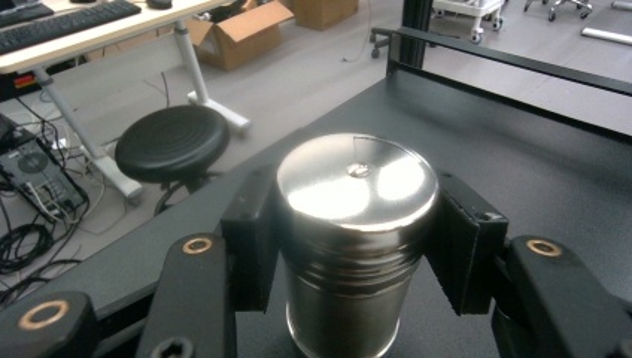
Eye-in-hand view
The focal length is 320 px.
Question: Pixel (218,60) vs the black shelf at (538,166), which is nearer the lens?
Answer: The black shelf at (538,166) is in front.

